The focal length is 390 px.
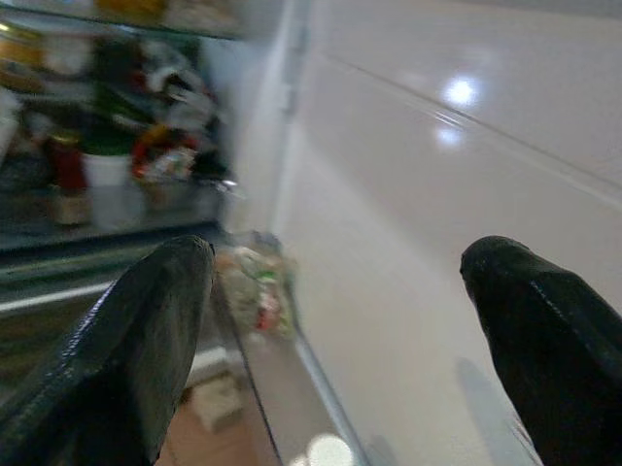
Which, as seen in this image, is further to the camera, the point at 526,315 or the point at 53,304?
the point at 53,304

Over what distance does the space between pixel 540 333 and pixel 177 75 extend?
0.69 meters

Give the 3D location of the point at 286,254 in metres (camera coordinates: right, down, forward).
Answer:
(-0.034, 0.042, 0.585)

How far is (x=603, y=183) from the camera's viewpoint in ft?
0.80

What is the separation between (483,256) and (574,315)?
1.16 inches

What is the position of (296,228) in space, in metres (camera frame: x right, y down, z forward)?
(-0.017, 0.003, 0.559)

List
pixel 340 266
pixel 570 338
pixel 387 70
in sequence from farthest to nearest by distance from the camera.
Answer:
pixel 340 266 → pixel 387 70 → pixel 570 338

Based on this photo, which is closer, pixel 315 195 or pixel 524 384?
pixel 524 384

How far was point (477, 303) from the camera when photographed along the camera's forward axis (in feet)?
0.31

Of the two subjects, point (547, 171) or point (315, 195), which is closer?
point (547, 171)

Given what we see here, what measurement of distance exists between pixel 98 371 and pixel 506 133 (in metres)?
0.31

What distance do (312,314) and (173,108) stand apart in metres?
0.42

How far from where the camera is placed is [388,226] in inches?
15.76

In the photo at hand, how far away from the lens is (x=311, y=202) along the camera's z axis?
0.52 metres

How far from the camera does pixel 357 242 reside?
0.45m

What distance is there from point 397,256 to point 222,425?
636mm

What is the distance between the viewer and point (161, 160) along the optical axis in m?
0.67

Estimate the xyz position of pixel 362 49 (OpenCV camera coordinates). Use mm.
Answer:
(57, -186, 409)

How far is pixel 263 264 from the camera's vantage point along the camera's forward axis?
55.1 cm

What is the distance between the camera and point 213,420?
798 mm

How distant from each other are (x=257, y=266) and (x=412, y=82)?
317 millimetres

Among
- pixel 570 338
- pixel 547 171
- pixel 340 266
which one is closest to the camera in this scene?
pixel 570 338

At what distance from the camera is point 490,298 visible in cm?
8.8
